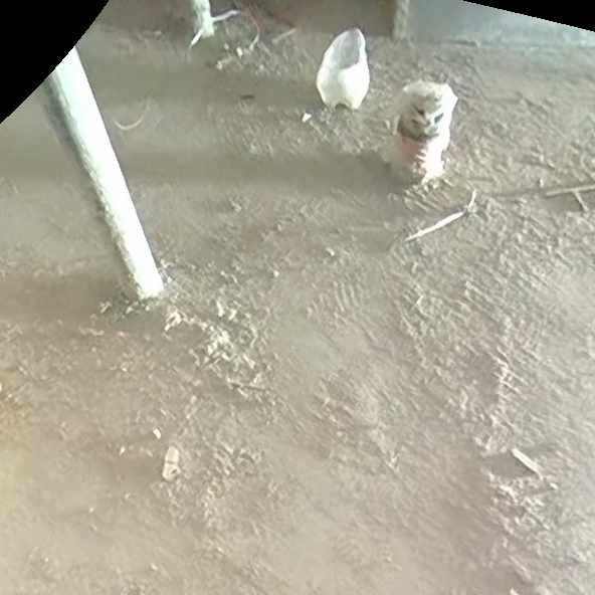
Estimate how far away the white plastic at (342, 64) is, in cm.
96.4
